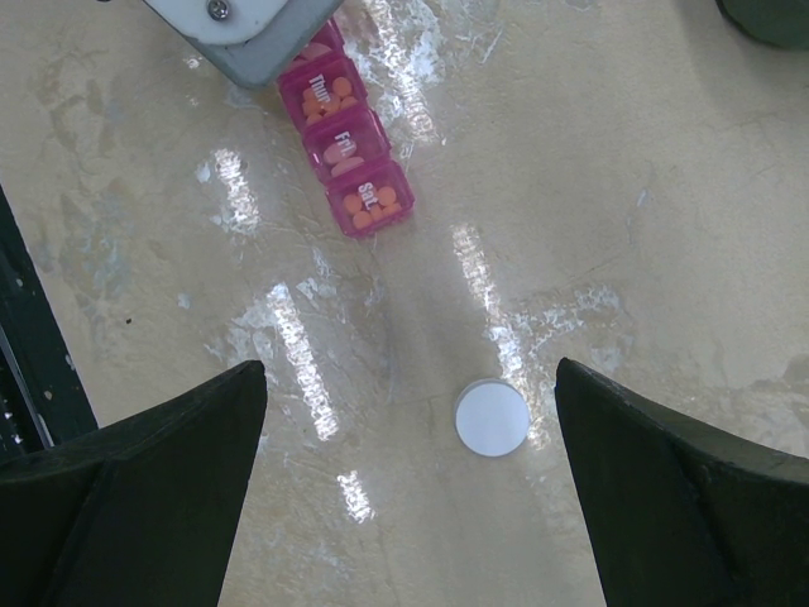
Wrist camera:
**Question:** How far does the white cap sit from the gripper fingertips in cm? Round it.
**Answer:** 12 cm.

